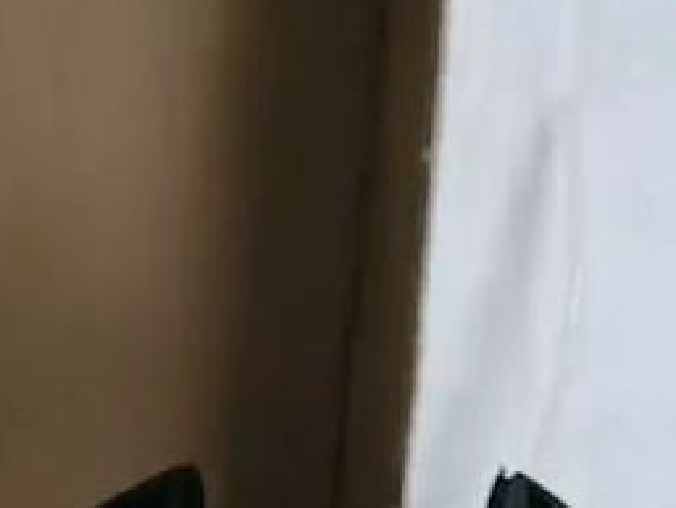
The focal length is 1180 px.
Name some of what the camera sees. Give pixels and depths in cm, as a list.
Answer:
- cardboard box [382,282]: 15.1 cm

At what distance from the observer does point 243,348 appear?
6.59 inches

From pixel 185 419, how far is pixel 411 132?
53 millimetres

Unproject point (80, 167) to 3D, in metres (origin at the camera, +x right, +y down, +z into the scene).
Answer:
(-0.036, -0.012, 0.168)

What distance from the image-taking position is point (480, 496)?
0.166m

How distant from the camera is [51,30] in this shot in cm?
16.9

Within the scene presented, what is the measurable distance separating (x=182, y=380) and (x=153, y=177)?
0.095 ft

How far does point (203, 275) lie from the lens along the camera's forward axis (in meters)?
0.168

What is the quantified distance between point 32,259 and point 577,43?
0.083 metres

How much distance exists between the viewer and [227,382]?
0.167 metres

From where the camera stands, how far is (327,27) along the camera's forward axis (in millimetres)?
171

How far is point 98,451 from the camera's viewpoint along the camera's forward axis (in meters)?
0.165

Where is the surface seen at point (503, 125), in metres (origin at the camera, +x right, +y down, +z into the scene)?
(0.023, -0.018, 0.172)

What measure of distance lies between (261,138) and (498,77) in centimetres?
3.5

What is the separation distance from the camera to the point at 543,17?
0.174 m
